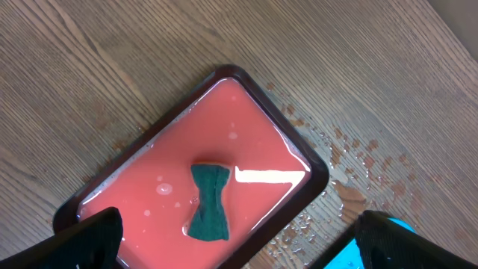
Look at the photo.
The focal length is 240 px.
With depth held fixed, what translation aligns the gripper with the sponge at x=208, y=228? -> Left: 3.6 centimetres, down: 14.8 centimetres.
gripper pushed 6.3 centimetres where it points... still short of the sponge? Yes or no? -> Yes.
